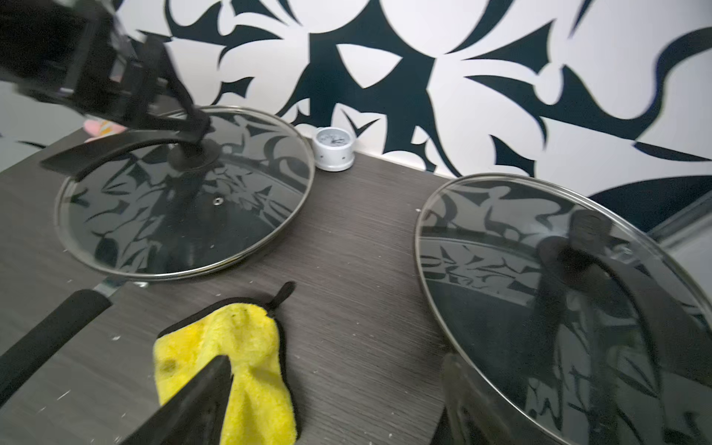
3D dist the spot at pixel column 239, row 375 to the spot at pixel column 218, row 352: 3.2 centimetres
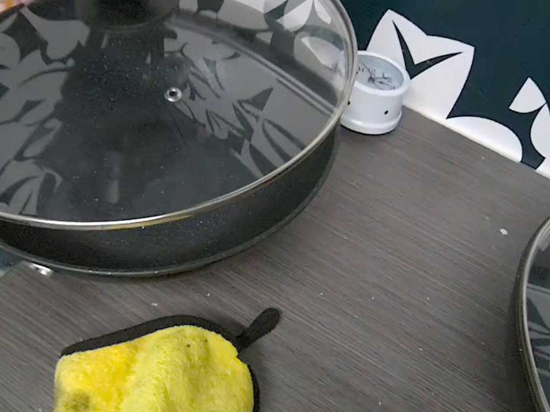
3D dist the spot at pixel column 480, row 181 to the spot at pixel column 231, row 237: 32.6 centimetres
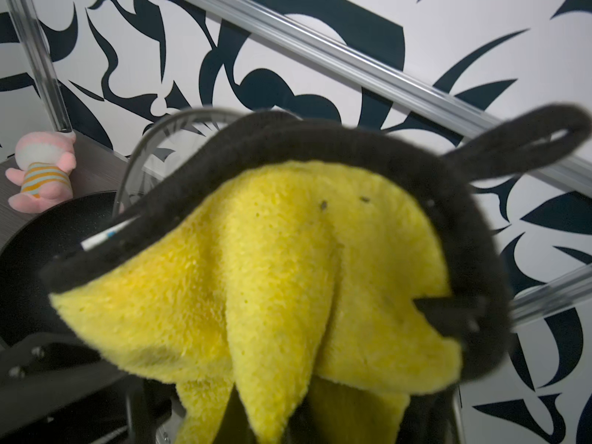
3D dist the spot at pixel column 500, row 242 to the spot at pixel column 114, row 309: 61.7 centimetres
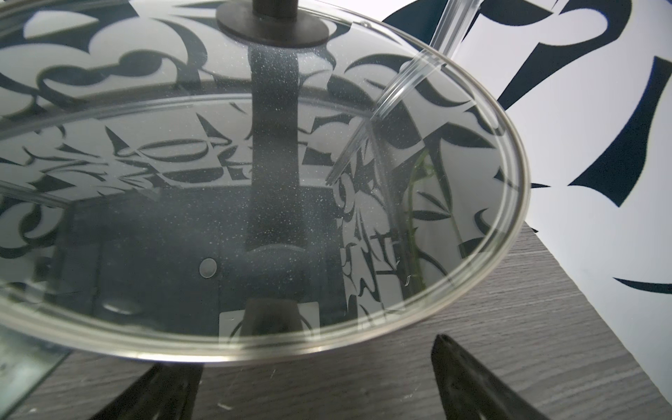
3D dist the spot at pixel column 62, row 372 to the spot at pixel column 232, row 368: 8.1 centimetres
